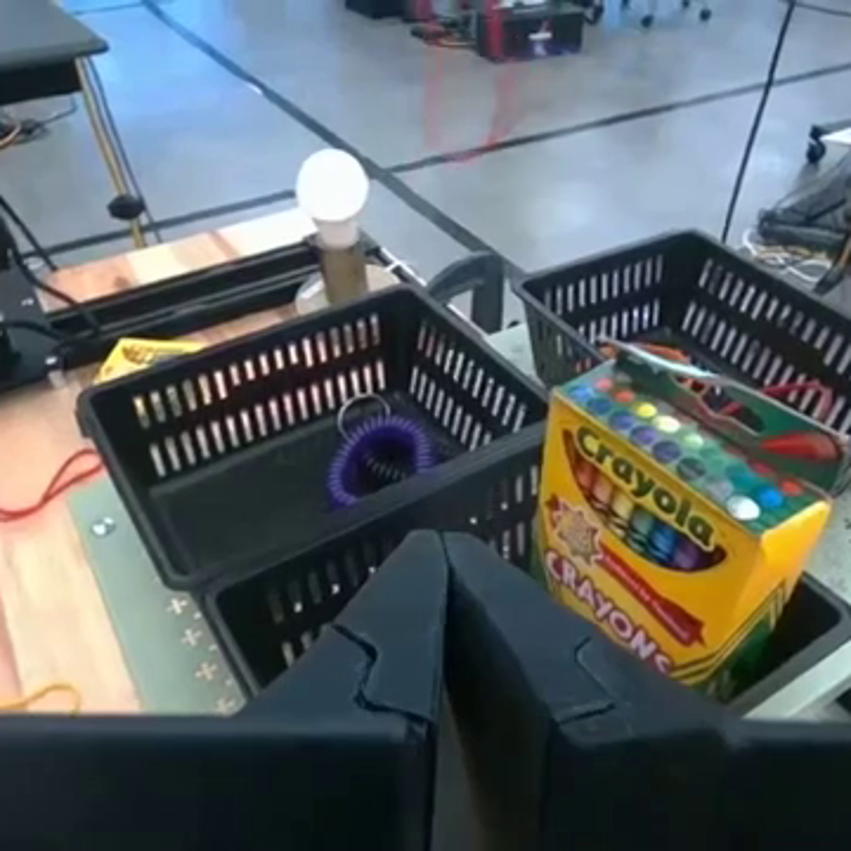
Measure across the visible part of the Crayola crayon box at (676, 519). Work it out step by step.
Actual span ≈ 7.5 cm
Endpoints: (544, 461), (797, 573)
Span in the image = √((797 - 544)² + (573 - 461)²) = 277 px
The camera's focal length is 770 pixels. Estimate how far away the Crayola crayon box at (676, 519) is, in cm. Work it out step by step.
Depth = focal length × actual span / span in the image = 770 × 7.5 / 277 = 20.8 cm
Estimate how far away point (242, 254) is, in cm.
81.3
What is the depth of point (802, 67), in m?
4.07
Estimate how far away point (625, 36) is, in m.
4.57
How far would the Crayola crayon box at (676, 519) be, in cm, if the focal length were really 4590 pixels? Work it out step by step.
Depth = focal length × actual span / span in the image = 4590 × 7.5 / 277 = 124.3 cm
